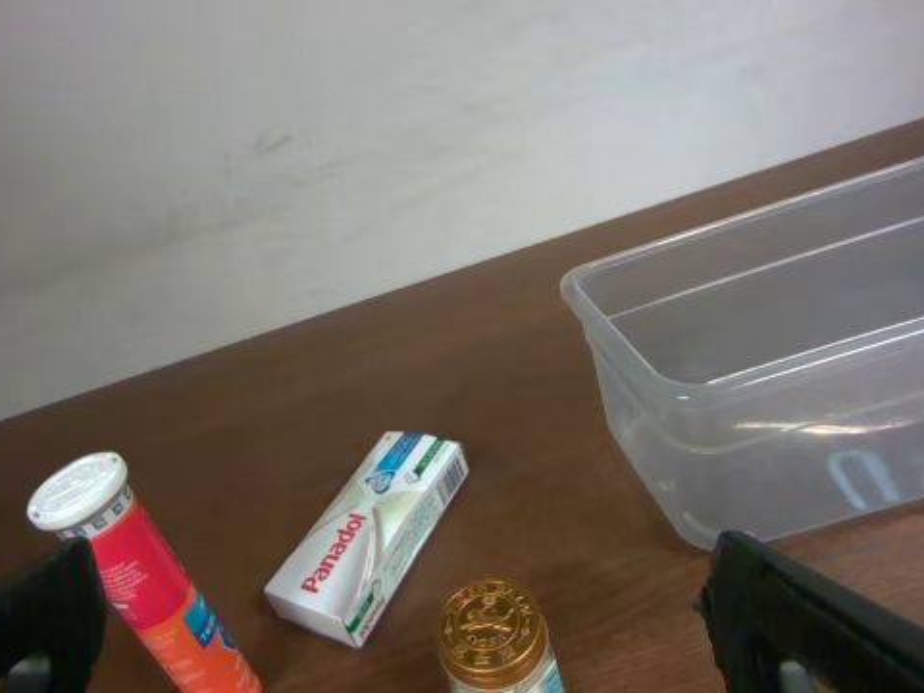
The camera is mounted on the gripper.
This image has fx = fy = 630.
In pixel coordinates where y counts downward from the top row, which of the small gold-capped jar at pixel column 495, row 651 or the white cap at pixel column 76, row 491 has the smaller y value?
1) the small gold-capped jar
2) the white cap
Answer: 2
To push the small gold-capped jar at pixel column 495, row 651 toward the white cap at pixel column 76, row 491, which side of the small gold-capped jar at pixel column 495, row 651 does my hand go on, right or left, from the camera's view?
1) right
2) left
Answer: 1
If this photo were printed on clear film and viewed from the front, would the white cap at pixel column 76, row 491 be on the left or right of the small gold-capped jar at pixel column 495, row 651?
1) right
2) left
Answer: 2
